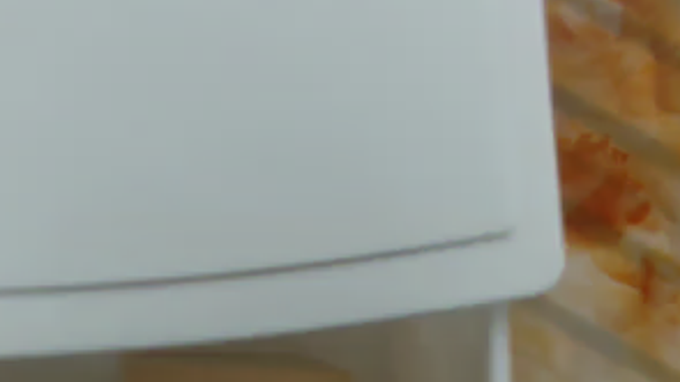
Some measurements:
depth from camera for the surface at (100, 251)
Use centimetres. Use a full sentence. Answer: From where the picture was taken, the surface at (100, 251) is about 22.0 centimetres away.
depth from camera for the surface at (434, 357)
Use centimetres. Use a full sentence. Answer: From where the picture was taken, the surface at (434, 357) is about 29.5 centimetres away.
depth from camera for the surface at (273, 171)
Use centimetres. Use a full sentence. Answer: From where the picture was taken, the surface at (273, 171) is about 22.9 centimetres away.
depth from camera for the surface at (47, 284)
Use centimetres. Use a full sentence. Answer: From where the picture was taken, the surface at (47, 284) is about 21.8 centimetres away.
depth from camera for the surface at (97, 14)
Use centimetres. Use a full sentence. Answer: From where the picture was taken, the surface at (97, 14) is about 22.3 centimetres away.
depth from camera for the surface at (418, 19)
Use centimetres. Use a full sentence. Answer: From where the picture was taken, the surface at (418, 19) is about 23.7 centimetres away.
